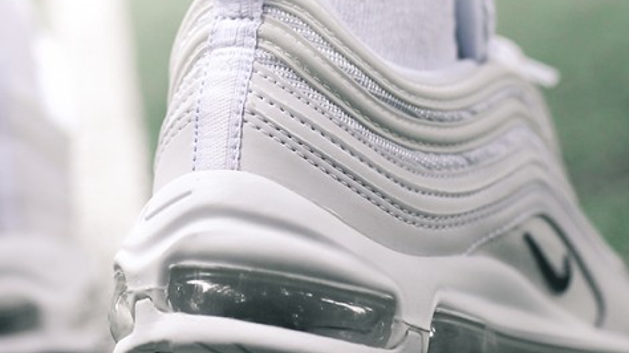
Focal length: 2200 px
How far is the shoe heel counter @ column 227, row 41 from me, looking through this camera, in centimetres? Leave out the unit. 69
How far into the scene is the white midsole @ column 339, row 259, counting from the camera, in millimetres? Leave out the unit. 666
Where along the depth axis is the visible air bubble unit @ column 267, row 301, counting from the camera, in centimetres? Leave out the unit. 66
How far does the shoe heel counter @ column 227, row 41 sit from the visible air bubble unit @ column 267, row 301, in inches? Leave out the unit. 3
